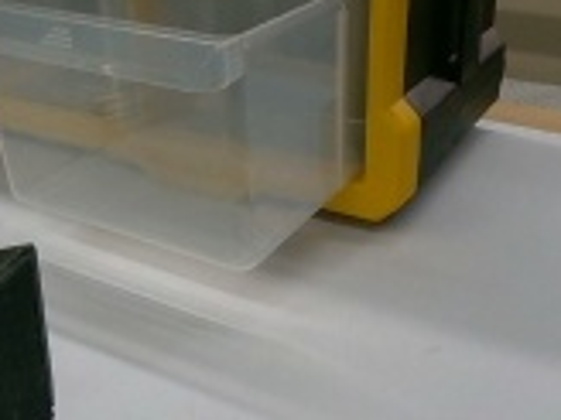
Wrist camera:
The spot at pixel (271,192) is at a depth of 245 millimetres.
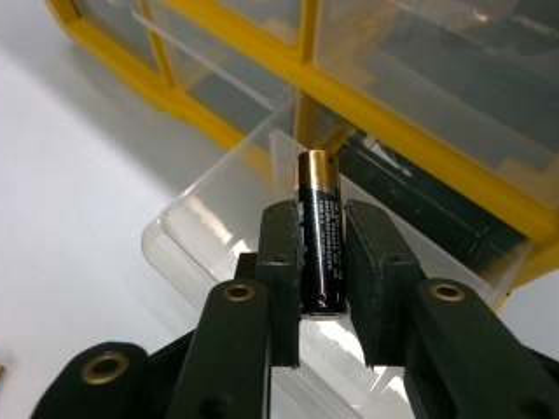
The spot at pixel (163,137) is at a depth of 295 millimetres.
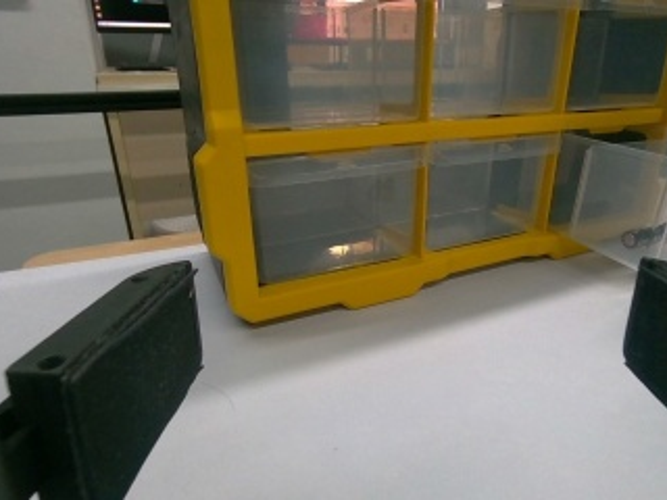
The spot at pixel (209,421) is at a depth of 222 millimetres.
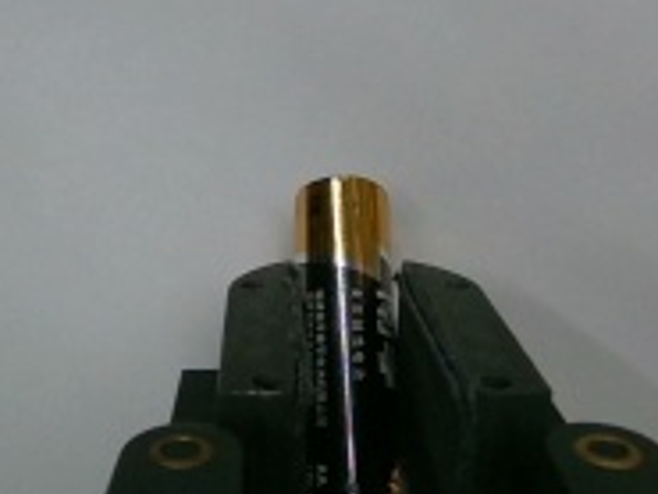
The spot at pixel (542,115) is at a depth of 133 millimetres.
